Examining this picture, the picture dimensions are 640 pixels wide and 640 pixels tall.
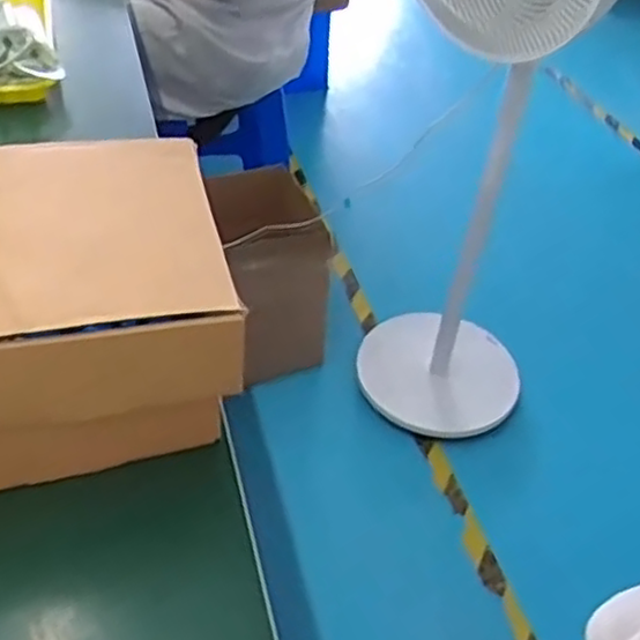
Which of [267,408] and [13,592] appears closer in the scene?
[13,592]

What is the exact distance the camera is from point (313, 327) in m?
1.542

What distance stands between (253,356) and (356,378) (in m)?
0.219

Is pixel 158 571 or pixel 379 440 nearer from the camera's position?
pixel 158 571

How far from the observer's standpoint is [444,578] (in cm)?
130.6

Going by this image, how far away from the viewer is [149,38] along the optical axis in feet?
5.034

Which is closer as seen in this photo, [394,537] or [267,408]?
[394,537]

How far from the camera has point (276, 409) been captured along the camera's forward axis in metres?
1.509

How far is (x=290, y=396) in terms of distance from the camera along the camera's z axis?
1.537m

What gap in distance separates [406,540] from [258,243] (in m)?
0.590

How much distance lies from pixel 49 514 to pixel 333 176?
251.0cm

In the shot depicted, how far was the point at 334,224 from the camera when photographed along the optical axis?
222.8 centimetres

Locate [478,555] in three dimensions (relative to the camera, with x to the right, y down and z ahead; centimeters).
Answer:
(25.9, 38.2, 128.8)

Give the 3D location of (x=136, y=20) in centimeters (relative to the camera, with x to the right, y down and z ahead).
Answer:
(-36.4, -59.6, 151.5)

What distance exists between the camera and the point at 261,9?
1499mm

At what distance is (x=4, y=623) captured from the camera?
1.703ft

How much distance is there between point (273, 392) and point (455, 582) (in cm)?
48.9

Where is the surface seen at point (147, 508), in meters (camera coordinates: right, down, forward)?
(-0.121, 0.131, 0.553)

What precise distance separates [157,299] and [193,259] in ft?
0.126

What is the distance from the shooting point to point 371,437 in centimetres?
150.4

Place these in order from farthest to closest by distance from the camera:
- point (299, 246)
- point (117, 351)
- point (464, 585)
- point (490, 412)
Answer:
point (490, 412) → point (299, 246) → point (464, 585) → point (117, 351)

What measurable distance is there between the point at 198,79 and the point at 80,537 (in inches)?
47.80

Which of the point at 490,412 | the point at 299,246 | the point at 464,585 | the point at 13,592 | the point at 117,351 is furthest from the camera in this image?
the point at 490,412
